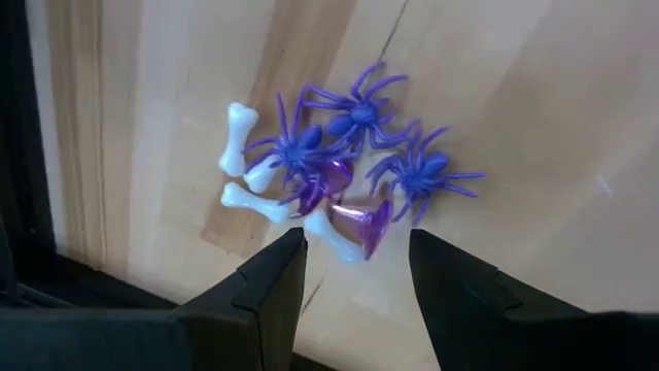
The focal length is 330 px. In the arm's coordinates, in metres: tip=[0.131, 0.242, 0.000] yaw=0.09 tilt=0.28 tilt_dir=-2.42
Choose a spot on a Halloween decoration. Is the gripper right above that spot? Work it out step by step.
Halloween decoration: pixel (345, 169)
Spot straight below the gripper: (366, 229)
Error right in the picture ≈ -0.007 m
Error up in the picture ≈ 0.024 m
Picture right, in the arm's axes = (cos(yaw), sin(yaw)) = (cos(0.09), sin(0.09)) = (0.996, 0.090)
Picture up, in the arm's axes = (-sin(yaw), cos(yaw)) = (-0.090, 0.996)
Move = error right · picture right + error up · picture up = -0.007 · (0.996, 0.090) + 0.024 · (-0.090, 0.996) = (-0.009, 0.023) m
Goal = tip + move = (0.131, 0.242) + (-0.009, 0.023) = (0.122, 0.265) m
Distance to move = √((-0.009)² + 0.023²) = 0.025 m
Lined up (within 0.02 m)? 0.025 ≥ 0.02, so no
